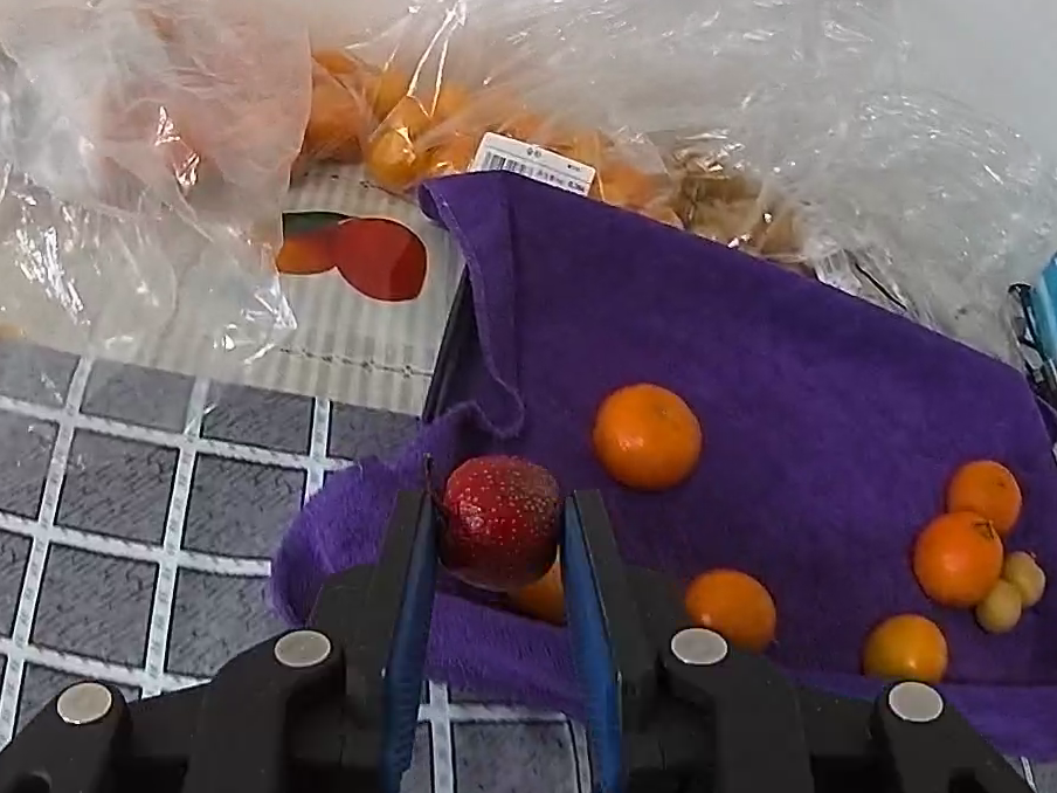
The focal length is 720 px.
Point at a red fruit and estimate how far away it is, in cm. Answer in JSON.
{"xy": [497, 537], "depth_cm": 10.7}
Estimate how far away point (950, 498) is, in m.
0.289
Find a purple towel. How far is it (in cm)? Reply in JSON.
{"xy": [842, 415], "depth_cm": 31.9}
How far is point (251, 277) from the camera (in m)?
0.223
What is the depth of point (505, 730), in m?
0.187
